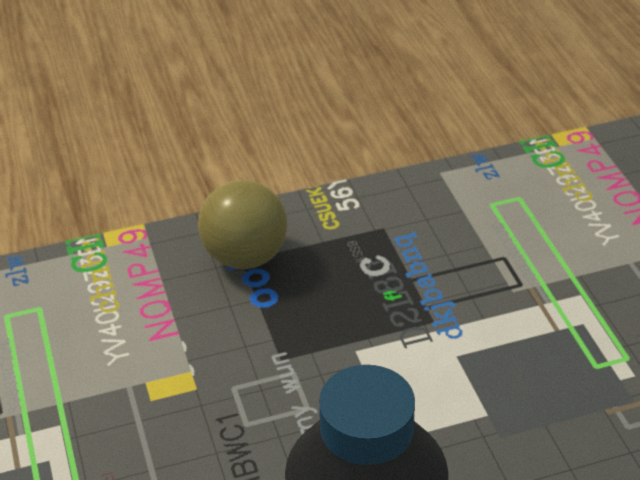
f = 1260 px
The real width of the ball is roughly 42 mm.
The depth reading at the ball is 582 mm.
